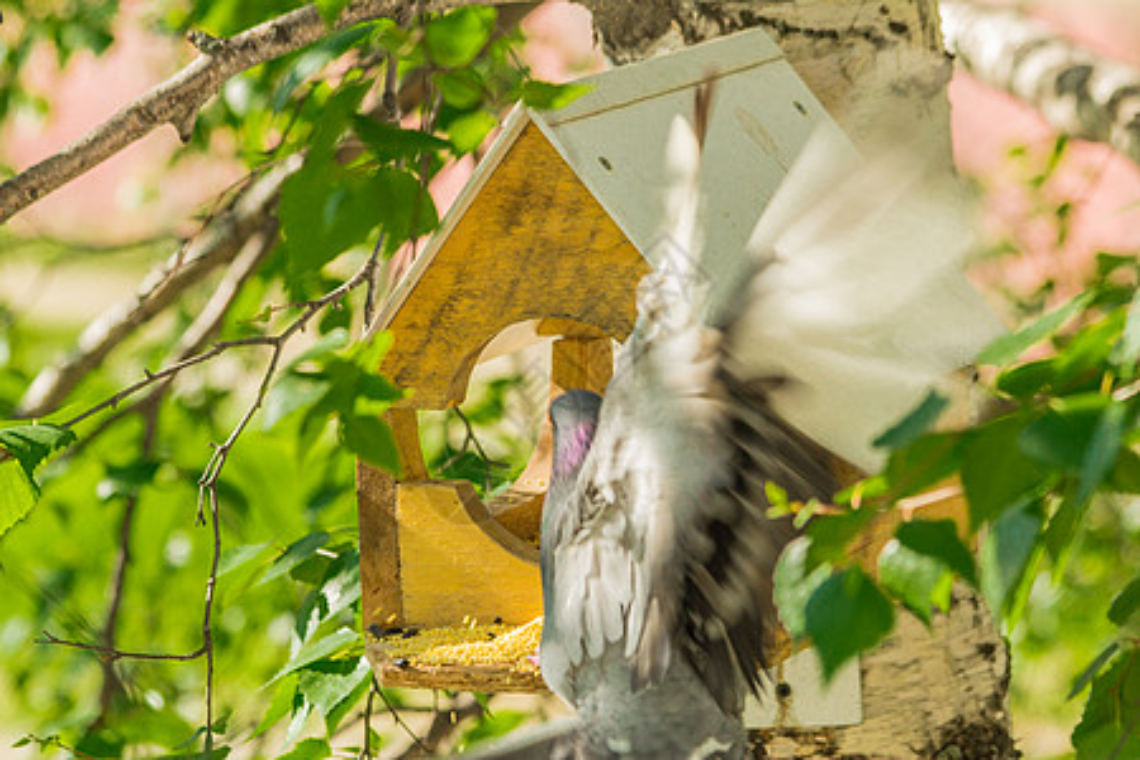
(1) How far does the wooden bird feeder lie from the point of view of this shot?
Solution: Roughly 110.4 cm
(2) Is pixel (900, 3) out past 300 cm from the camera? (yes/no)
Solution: No
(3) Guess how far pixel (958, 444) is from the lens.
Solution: Roughly 81.0 cm
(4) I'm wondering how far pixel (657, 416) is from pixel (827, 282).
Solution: Roughly 9.3 cm
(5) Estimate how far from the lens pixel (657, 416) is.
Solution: Roughly 92.9 cm
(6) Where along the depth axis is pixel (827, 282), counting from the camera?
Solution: Roughly 89.3 cm
